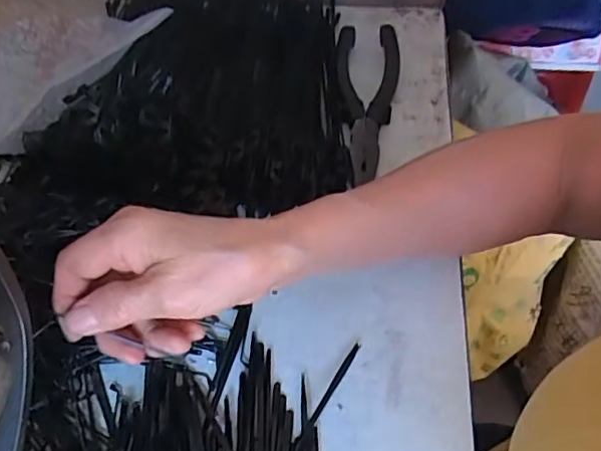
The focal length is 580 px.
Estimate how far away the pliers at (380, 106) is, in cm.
46.2
